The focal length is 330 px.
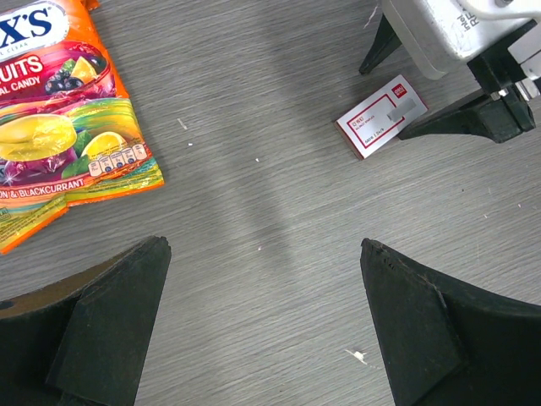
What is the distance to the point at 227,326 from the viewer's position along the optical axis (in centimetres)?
27.3

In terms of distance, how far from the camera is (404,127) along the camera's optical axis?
274mm

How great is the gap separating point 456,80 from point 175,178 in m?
0.259

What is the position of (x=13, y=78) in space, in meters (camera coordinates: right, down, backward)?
(-0.178, -0.087, -0.227)

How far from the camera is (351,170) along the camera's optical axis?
283 millimetres

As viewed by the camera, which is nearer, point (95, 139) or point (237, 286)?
point (95, 139)

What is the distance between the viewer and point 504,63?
6.48 inches

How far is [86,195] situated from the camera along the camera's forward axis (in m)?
0.244

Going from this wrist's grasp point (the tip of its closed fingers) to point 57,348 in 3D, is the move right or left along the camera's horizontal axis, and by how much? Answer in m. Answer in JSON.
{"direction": "left", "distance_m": 0.043}

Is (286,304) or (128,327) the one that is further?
(286,304)

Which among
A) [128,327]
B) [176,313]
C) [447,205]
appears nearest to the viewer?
[128,327]

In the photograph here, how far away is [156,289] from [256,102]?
18.8 centimetres

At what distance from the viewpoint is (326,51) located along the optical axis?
28.1 cm

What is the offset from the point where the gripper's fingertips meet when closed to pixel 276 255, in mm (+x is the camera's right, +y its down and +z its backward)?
(8, 24, -127)

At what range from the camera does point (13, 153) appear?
228 millimetres

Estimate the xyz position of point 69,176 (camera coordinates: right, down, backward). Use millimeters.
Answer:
(-145, -21, -237)

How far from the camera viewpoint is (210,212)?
27.2cm

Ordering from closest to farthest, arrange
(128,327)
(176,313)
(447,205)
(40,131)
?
(128,327) → (40,131) → (176,313) → (447,205)

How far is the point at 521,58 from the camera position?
0.523 feet

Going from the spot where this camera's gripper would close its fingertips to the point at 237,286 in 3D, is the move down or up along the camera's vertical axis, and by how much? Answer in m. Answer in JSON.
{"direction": "down", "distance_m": 0.049}

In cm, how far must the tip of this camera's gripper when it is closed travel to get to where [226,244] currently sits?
12.9

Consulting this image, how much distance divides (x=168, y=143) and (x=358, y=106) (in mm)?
158

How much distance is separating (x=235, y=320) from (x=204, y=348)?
0.110 feet

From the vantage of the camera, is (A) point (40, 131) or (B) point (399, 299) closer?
(B) point (399, 299)

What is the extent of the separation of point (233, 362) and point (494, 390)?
239mm

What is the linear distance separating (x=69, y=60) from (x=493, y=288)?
1.288ft

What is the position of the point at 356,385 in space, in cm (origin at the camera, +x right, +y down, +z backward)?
(7.3, 15.5, -28.3)
